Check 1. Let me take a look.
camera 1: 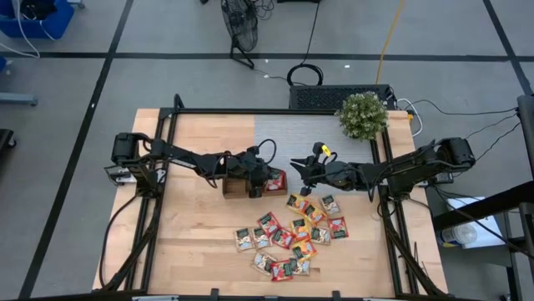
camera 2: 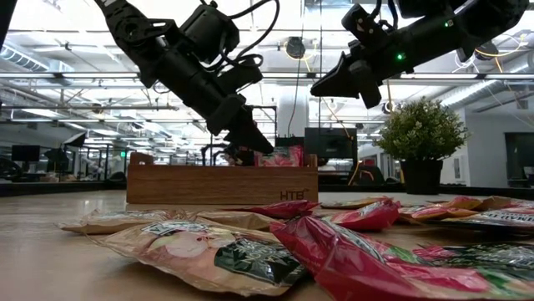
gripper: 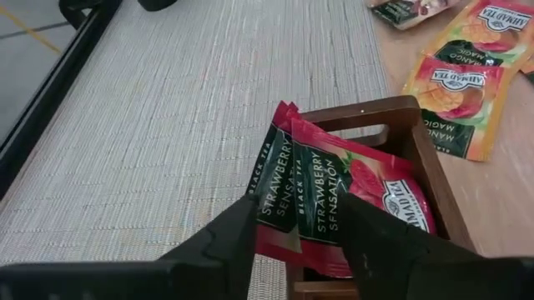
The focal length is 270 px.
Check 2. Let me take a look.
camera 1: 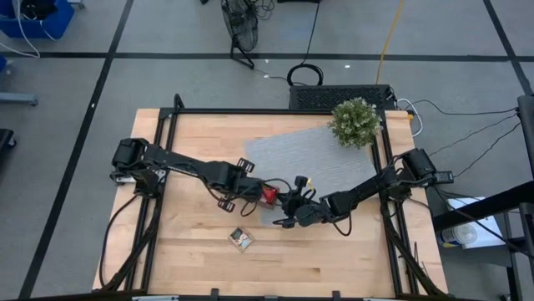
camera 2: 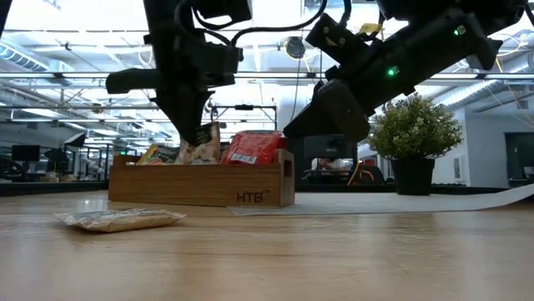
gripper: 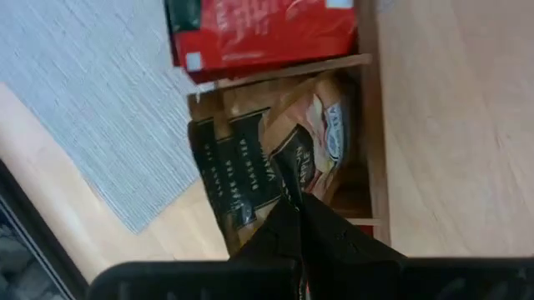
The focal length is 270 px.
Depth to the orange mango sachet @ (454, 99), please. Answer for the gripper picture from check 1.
19.2 cm.

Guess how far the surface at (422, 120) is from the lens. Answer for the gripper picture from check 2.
14.8 cm.

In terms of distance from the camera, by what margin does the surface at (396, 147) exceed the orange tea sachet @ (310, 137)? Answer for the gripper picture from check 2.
4.5 cm.

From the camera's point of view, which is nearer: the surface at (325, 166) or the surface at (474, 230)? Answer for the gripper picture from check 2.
The surface at (325, 166).

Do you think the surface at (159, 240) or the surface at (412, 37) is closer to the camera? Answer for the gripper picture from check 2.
The surface at (412, 37).

